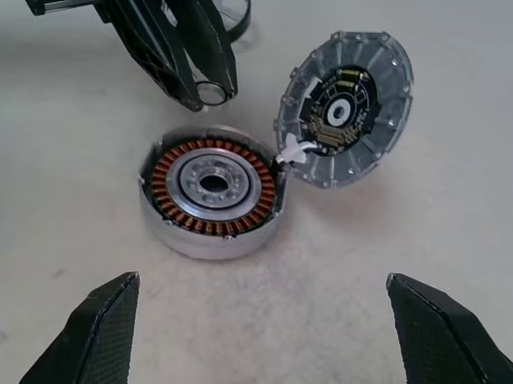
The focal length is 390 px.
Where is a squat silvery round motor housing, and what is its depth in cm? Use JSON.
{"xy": [212, 183], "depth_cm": 23.9}
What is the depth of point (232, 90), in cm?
19.3
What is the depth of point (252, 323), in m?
0.211
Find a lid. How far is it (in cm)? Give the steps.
Location: (344, 108)
Endpoints: (315, 185), (373, 33)
Apparent size = √((373 - 315)² + (185 - 33)²) = 163 px
Real size ≈ 8.2 cm
Depth = focal length × real size / apparent size = 390 × 8.2 / 163 = 19.6 cm
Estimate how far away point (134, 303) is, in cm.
10.2
